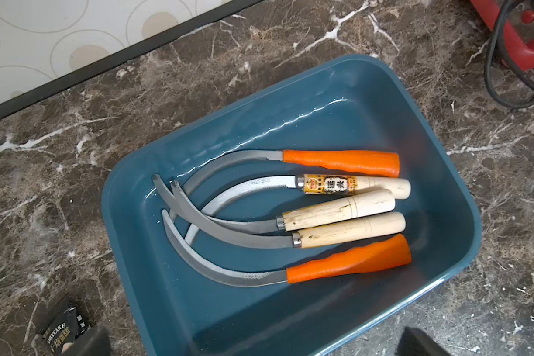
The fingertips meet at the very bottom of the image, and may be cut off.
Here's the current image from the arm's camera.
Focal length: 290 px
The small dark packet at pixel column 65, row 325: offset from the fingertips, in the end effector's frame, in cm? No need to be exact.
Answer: The gripper should go 21 cm to the left, 19 cm down and 15 cm forward.
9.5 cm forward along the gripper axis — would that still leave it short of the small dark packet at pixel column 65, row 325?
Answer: yep
